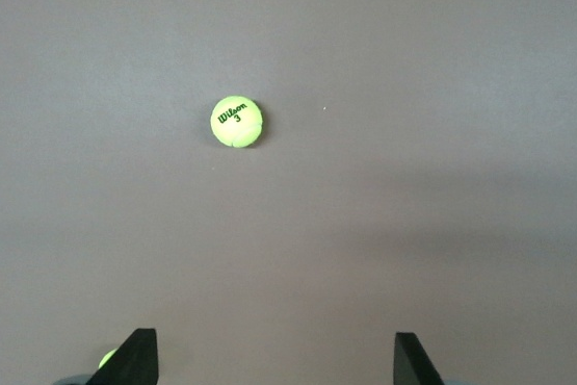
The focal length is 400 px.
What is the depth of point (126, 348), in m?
0.139
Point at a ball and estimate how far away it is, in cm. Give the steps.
Pixel: (237, 120)
Edges: (211, 121), (262, 121)
Span in the image = 262 − 211 = 51 px
Real span ≈ 6.7 cm
Depth = focal length × real span / span in the image = 400 × 6.7 / 51 = 52.5 cm
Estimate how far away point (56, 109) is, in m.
0.581
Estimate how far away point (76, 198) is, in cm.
60.6
